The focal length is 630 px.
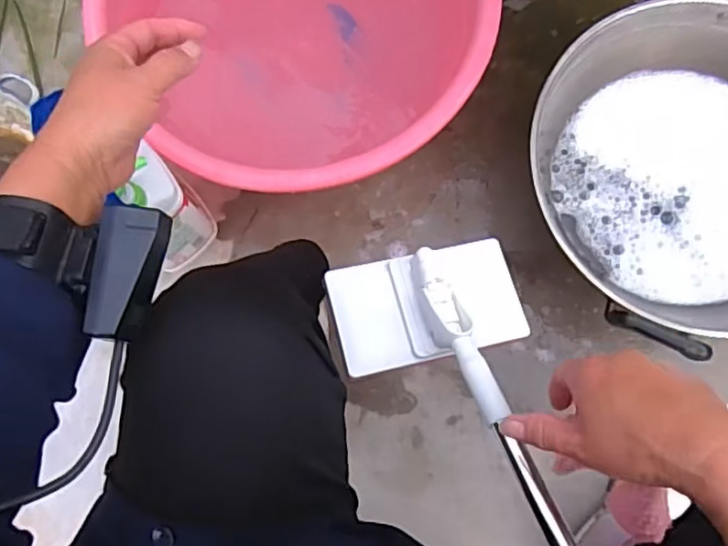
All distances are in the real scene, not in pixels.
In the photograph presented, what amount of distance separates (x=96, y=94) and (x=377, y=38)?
1.703 feet

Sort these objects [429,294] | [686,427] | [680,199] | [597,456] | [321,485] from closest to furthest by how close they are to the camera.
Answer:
[686,427]
[597,456]
[321,485]
[429,294]
[680,199]

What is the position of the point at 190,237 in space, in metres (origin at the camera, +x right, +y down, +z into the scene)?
(-0.196, -0.040, 0.706)

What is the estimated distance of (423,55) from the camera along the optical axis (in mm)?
771

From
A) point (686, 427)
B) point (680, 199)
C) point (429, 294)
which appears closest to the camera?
point (686, 427)

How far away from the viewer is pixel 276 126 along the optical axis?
0.786 metres

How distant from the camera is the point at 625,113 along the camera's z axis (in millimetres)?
757

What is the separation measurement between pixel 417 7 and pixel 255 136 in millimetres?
256

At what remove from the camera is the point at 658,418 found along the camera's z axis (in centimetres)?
31.9

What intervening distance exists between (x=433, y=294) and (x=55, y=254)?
0.915 feet

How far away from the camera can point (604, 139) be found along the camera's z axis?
2.472ft

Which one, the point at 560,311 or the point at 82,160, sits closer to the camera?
the point at 82,160

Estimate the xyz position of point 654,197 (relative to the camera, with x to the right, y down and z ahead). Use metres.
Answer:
(0.336, -0.089, 0.744)

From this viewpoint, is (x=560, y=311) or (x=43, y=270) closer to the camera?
(x=43, y=270)

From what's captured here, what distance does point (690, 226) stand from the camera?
73.9 cm

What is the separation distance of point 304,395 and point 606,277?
0.484 metres

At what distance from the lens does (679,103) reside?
2.486 ft

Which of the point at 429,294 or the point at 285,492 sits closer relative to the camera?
the point at 285,492

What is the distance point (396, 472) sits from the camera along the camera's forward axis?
2.439 ft

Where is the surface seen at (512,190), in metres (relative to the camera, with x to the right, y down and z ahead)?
(0.184, -0.104, 0.793)

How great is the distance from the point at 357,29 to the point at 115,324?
589 millimetres

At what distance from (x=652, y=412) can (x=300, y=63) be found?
0.617m

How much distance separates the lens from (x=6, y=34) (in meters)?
0.823
